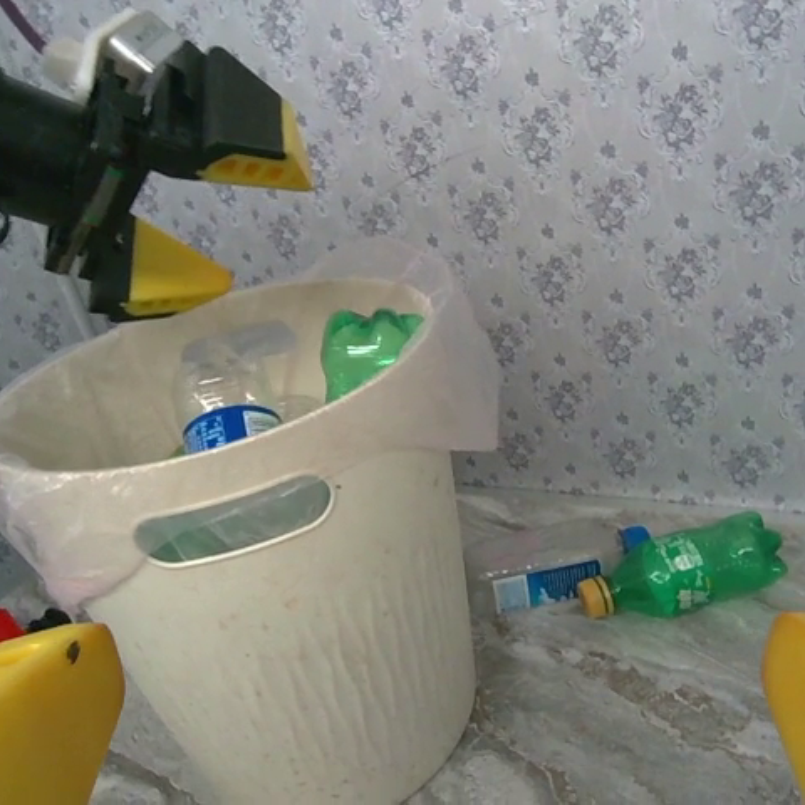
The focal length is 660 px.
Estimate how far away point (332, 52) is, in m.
0.596
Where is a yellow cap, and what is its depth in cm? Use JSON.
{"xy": [594, 594], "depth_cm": 51.3}
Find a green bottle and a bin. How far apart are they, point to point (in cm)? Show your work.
Green bottle: at (691, 569), depth ≈ 50.0 cm
Bin: at (304, 658), depth ≈ 34.1 cm
Difference in the image plane ≈ 26.5 cm
Depth difference = 50.0 − 34.1 = 15.9 cm
Straight-line distance = √(difference in the image plane² + depth difference²) = √(26.5² + 15.9²) = 30.9 cm
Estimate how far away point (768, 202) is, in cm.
52.0
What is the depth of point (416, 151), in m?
0.611
